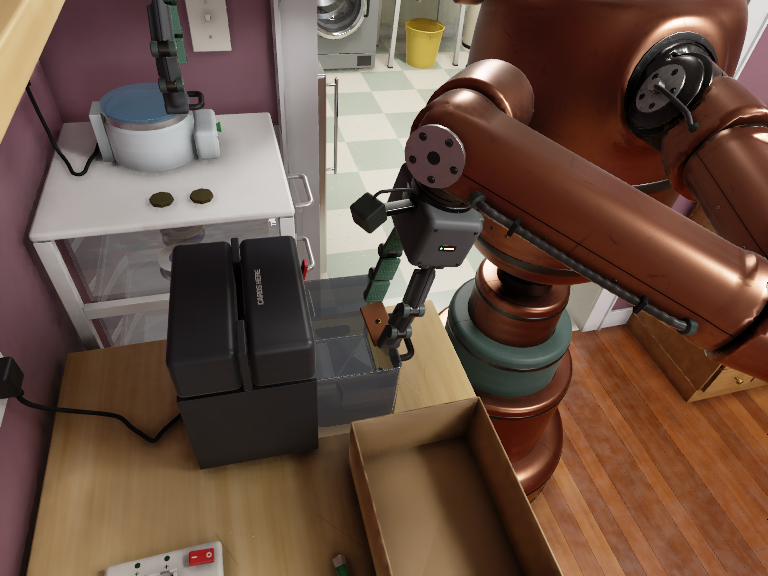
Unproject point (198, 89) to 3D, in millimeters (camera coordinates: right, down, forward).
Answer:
(-370, -395, 1051)

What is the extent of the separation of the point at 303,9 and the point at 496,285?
0.669m

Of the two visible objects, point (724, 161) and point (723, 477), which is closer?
point (724, 161)

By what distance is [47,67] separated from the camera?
3.131 ft

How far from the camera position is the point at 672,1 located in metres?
0.648

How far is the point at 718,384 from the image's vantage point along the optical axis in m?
1.767

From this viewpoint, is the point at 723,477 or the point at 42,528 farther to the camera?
the point at 723,477

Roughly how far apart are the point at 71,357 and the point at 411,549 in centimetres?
59.7

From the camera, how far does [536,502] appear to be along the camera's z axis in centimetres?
155.0

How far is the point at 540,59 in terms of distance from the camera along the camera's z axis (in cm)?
70.0

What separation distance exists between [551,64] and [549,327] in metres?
0.624

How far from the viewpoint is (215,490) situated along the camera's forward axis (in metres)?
0.700

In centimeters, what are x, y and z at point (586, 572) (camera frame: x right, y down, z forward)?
(54.5, 76.6, 142.1)

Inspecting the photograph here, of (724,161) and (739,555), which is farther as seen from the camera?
(739,555)

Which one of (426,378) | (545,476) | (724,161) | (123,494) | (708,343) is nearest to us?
(708,343)

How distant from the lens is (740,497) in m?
1.610

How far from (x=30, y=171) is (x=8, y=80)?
2.579ft

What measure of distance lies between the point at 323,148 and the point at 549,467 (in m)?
1.184

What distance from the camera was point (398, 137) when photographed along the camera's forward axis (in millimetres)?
3051

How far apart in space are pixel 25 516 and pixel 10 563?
0.206 feet

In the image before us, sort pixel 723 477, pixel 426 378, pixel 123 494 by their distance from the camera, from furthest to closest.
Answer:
1. pixel 723 477
2. pixel 426 378
3. pixel 123 494

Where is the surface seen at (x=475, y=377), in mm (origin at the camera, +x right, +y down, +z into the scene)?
(215, 210, 1238)

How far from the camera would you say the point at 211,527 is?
66.6 cm
